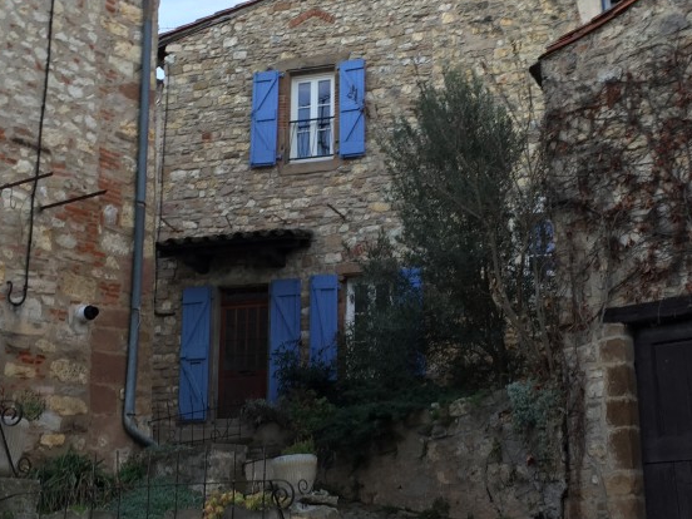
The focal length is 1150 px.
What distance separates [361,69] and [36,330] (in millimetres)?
6495

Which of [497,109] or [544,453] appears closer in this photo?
[544,453]

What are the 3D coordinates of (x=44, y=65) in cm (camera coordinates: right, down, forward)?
(-221, -142, 852)

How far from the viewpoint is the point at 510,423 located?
362 inches

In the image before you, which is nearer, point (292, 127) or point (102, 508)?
point (102, 508)

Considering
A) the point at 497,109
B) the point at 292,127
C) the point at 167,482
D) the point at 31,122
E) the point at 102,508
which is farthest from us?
the point at 292,127

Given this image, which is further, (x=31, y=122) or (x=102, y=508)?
(x=31, y=122)

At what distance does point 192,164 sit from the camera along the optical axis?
14.2 meters

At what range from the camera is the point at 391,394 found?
10.5 metres

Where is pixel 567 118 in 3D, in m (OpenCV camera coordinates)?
(1.78, -1.13, 9.17)

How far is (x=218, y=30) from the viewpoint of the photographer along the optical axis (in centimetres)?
1467

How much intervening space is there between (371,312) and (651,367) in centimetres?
373

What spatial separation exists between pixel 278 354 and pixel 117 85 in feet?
13.6

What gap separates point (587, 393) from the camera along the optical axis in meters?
8.53

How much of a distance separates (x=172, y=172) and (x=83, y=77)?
5.55 meters

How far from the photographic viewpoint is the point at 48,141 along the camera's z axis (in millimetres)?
8441

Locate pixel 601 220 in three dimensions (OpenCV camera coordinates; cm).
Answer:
(194, -30, 868)

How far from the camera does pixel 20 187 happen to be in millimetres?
8191

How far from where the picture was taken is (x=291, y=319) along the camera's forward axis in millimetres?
12903

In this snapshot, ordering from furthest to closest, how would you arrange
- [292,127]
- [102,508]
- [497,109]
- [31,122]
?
1. [292,127]
2. [497,109]
3. [31,122]
4. [102,508]

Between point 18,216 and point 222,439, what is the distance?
3927mm

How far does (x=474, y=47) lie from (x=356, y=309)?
341 centimetres

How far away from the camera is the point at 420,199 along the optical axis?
11.4 metres
